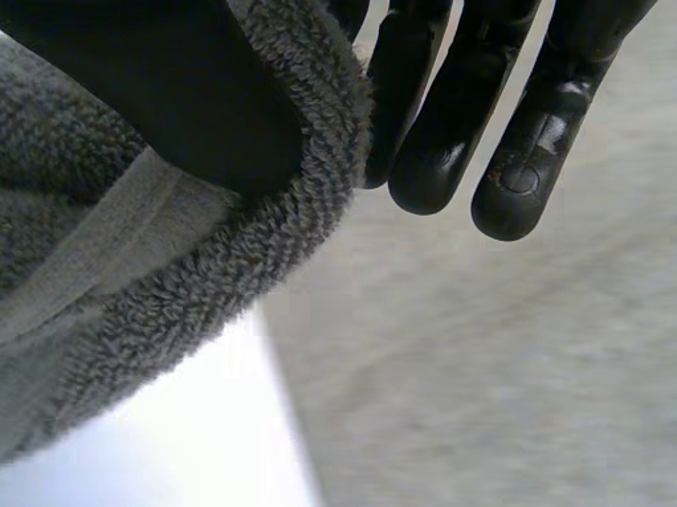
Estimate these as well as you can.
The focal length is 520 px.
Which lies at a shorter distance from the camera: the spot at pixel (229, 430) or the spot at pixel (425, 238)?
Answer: spot at pixel (229, 430)
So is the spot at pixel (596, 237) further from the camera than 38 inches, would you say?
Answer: No.
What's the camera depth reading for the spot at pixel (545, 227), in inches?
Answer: 24.5
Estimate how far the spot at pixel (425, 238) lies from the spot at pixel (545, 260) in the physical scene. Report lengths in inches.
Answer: 5.9
